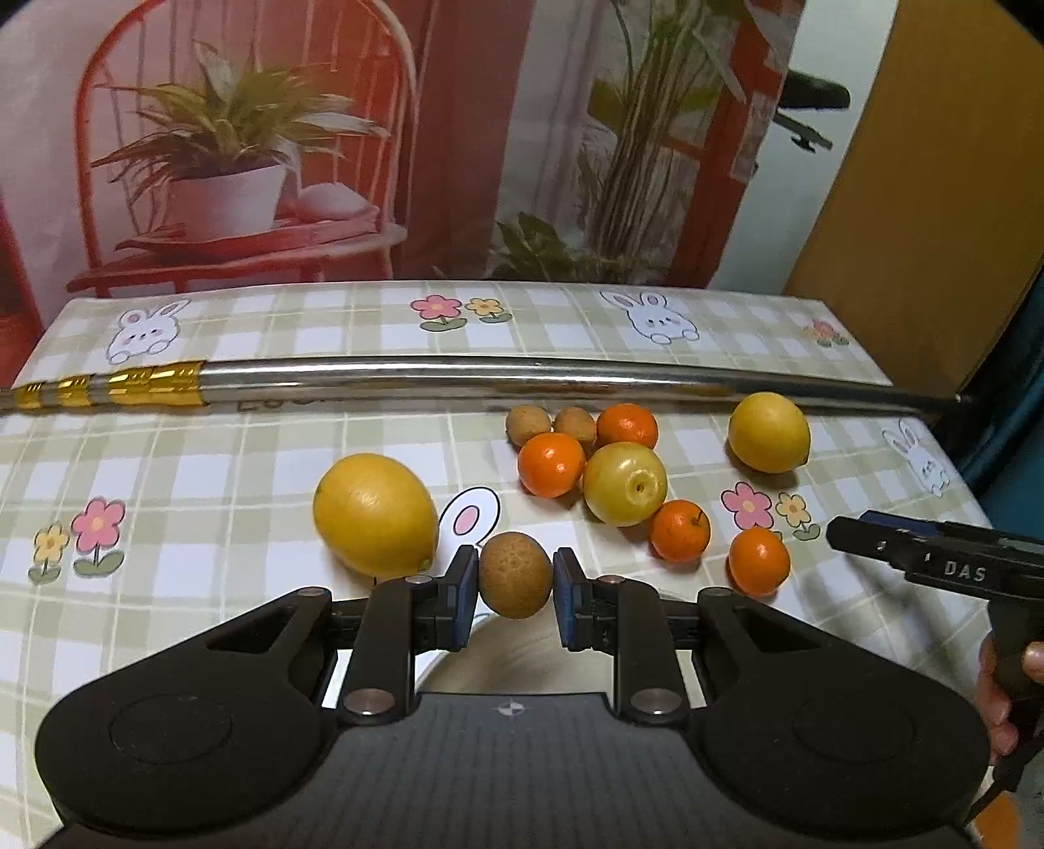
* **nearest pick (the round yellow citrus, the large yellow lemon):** large yellow lemon
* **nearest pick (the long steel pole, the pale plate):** pale plate
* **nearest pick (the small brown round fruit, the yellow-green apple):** small brown round fruit
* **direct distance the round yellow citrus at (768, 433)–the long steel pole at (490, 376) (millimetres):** 181
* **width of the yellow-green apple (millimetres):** 45
